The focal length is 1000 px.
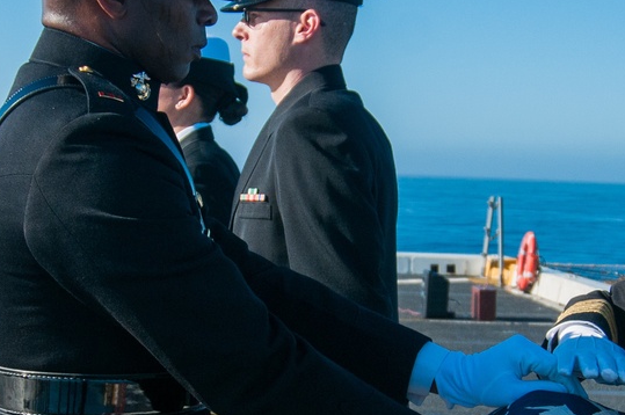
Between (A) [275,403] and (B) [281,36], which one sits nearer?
(A) [275,403]

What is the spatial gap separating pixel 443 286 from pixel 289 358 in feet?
34.5

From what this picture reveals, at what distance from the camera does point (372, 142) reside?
315 centimetres

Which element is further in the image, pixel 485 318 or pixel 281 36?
pixel 485 318

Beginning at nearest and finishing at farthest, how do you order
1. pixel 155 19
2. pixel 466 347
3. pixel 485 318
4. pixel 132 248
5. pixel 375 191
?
pixel 132 248 < pixel 155 19 < pixel 375 191 < pixel 466 347 < pixel 485 318

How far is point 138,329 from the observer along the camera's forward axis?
1.68m

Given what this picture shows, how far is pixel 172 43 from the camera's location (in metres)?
1.97

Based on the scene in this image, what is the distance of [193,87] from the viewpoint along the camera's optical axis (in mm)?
5039

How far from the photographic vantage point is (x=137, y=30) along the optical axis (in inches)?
76.1

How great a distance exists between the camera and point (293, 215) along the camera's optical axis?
2972 mm

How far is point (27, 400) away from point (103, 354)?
0.17m

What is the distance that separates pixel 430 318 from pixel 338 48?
885 centimetres

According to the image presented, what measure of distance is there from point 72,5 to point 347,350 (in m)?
1.04

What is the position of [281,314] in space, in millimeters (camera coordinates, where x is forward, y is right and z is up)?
(2416, -74, -256)

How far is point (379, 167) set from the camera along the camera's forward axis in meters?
3.15

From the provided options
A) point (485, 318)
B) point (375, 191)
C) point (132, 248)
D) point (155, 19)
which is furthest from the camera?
point (485, 318)

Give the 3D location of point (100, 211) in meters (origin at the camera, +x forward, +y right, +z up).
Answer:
(1.64, -0.34, -0.01)

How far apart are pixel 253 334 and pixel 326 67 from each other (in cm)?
180

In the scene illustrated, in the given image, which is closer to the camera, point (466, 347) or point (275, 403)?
point (275, 403)

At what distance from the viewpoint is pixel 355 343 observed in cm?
244

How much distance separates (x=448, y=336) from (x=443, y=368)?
8.57 m

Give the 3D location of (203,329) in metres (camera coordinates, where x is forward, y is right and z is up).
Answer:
(1.69, -0.18, -0.20)

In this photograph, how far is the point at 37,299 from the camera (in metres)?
1.77
